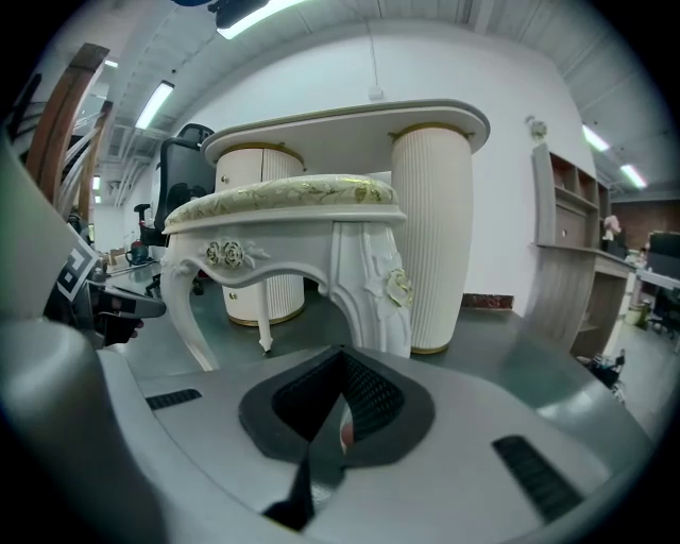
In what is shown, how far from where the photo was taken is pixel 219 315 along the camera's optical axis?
640mm

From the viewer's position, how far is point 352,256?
125 mm

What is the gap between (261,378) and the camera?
0.065 meters

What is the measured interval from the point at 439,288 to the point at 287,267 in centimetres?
44.3

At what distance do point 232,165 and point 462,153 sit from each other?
75.2cm

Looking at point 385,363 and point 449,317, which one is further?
point 449,317

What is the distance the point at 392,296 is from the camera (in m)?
0.130

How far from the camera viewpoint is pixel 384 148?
0.519 meters

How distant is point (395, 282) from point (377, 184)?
0.086m

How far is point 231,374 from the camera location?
0.210ft

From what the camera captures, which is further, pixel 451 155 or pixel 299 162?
pixel 299 162

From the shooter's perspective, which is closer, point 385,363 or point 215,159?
point 385,363

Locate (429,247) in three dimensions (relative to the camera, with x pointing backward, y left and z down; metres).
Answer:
(-0.417, -0.249, -0.064)

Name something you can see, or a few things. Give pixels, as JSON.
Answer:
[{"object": "tabletop", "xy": [350, 116]}]

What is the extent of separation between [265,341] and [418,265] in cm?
50.8

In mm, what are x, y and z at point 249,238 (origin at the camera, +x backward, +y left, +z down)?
(-144, 91, -31)

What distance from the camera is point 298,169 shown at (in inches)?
23.97

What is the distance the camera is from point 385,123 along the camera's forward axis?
0.369m
